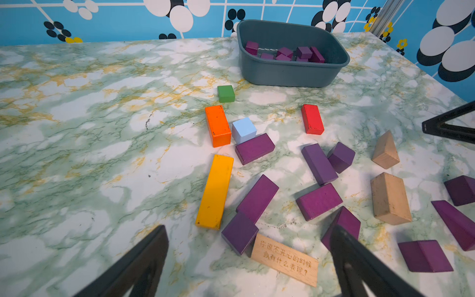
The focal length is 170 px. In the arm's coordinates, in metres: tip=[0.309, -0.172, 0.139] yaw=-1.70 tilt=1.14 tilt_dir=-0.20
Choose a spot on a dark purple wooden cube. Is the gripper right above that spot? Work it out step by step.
Dark purple wooden cube: at (340, 156)
Spot straight below the gripper: (229, 256)
Gap right in the picture ≈ 0.162 m
Gap up in the picture ≈ 0.121 m
Picture right, in the arm's axes = (cos(yaw), sin(yaw)) = (cos(-1.70), sin(-1.70)) = (-0.129, -0.992)
Picture up, in the arm's axes = (-sin(yaw), cos(yaw)) = (0.992, -0.129)
Move = gap right × picture right + gap up × picture up = 0.162 × (-0.129, -0.992) + 0.121 × (0.992, -0.129) = (0.099, -0.176) m
Goal = tip + move = (0.309, -0.172) + (0.099, -0.176) = (0.408, -0.348) m
Distance to move = √(0.099² + (-0.176)²) = 0.202 m
Lined up (within 0.02 m)? 0.202 ≥ 0.02, so no
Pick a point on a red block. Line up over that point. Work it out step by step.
Red block: at (310, 113)
Spot straight below the gripper: (229, 256)
Gap right in the picture ≈ 0.143 m
Gap up in the picture ≈ 0.218 m
Picture right, in the arm's axes = (cos(yaw), sin(yaw)) = (cos(-1.70), sin(-1.70)) = (-0.129, -0.992)
Picture up, in the arm's axes = (-sin(yaw), cos(yaw)) = (0.992, -0.129)
Move = gap right × picture right + gap up × picture up = 0.143 × (-0.129, -0.992) + 0.218 × (0.992, -0.129) = (0.198, -0.170) m
Goal = tip + move = (0.309, -0.172) + (0.198, -0.170) = (0.507, -0.342) m
Distance to move = √(0.198² + (-0.170)²) = 0.261 m
Lined up before moving (within 0.02 m)? 0.261 ≥ 0.02, so no
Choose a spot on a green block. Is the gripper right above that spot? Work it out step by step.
Green block: at (225, 90)
Spot straight below the gripper: (229, 256)
Gap right in the picture ≈ -0.026 m
Gap up in the picture ≈ 0.256 m
Picture right, in the arm's axes = (cos(yaw), sin(yaw)) = (cos(-1.70), sin(-1.70)) = (-0.129, -0.992)
Picture up, in the arm's axes = (-sin(yaw), cos(yaw)) = (0.992, -0.129)
Move = gap right × picture right + gap up × picture up = -0.026 × (-0.129, -0.992) + 0.256 × (0.992, -0.129) = (0.257, -0.007) m
Goal = tip + move = (0.309, -0.172) + (0.257, -0.007) = (0.566, -0.179) m
Distance to move = √(0.257² + (-0.007)²) = 0.257 m
Lined up (within 0.02 m)? 0.257 ≥ 0.02, so no
